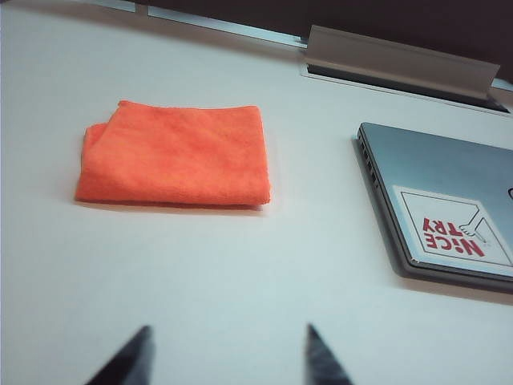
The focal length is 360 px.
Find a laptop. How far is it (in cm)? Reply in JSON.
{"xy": [442, 188], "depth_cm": 36.5}
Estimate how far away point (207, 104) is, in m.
0.46
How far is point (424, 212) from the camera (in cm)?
32.8
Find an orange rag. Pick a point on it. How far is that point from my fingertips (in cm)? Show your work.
Where the fingertips would meet: pixel (227, 339), depth ≈ 9.5 cm
Orange rag: pixel (154, 154), depth ≈ 33.0 cm
Ahead = object depth - fingertip depth = 33.0 - 9.5 = 23.5 cm
Right of the fingertips ≈ -9.0 cm
Down from the fingertips ≈ -7.3 cm
Total distance = √(ahead² + right² + down²) = √(23.5² + (-9.0)² + (-7.3)²) = 26.2 cm
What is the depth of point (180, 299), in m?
0.24
